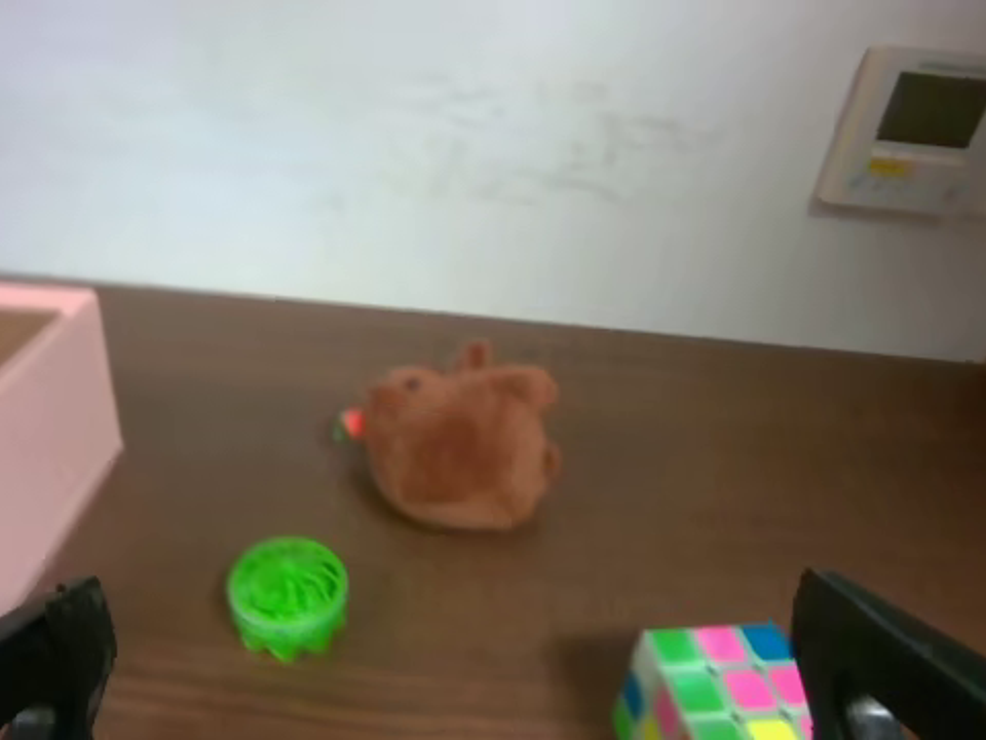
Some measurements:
Operator: After a horizontal flip of the picture, which one should I tell a viewer is the rightmost, the brown plush or the green ridged wheel?
Robot: The green ridged wheel
Operator: If a plan requires the green ridged wheel to be left of the gripper in the camera view, is that requirement met?
Robot: Yes
Operator: With two side-by-side cameras at this spot, which would have the bigger pixel offset between views: the colour cube at pixel (717, 685) or the brown plush?
Robot: The colour cube
Operator: After mirroring the image top-to-bottom, which would appear higher, the green ridged wheel or the brown plush?
Robot: The green ridged wheel
Operator: To check whether a tray fits between them, you run a ruler from the brown plush toward the colour cube at pixel (717, 685). Which way in the picture does it point, right or left?
Robot: Right
Operator: Is the colour cube at pixel (717, 685) more or less of a hazard to an arm working on the right side of the view than to one on the left?
Robot: More
